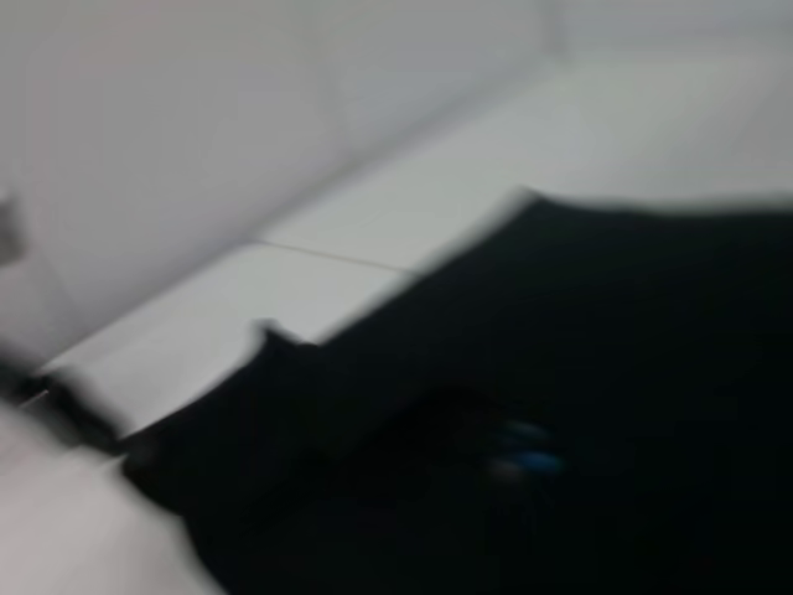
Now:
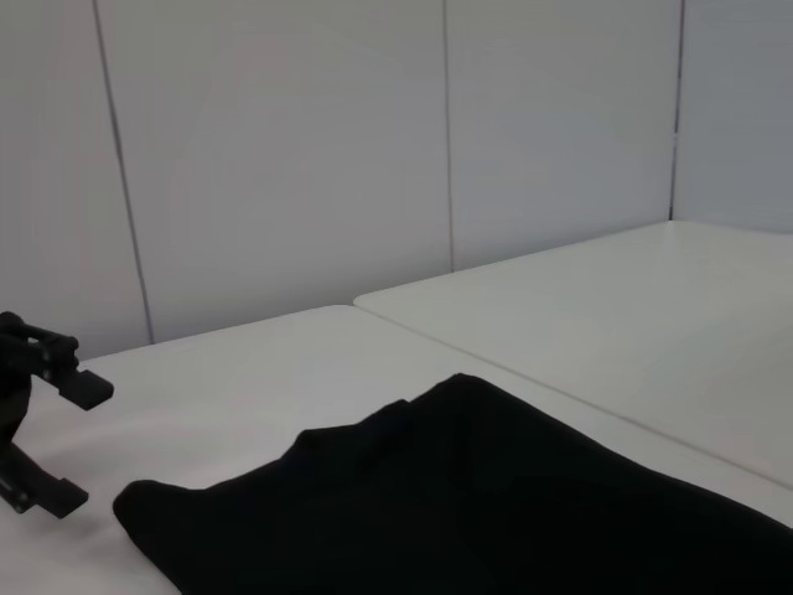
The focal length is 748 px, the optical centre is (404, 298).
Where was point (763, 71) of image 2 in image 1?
out of view
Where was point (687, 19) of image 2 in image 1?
out of view
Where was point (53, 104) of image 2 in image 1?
out of view
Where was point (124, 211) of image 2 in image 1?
out of view
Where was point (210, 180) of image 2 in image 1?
[41, 179]
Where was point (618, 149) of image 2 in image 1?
out of view
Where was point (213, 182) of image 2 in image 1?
[45, 180]
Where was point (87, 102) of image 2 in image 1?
out of view
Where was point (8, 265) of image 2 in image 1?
out of view
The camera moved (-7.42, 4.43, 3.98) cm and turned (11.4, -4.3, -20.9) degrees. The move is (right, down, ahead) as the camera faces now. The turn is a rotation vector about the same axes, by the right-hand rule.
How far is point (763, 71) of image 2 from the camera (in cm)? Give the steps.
In image 1: out of view, so can't triangulate
Depth ~ 102.7 cm
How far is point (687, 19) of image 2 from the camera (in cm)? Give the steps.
In image 1: out of view, so can't triangulate
Depth ~ 110.5 cm
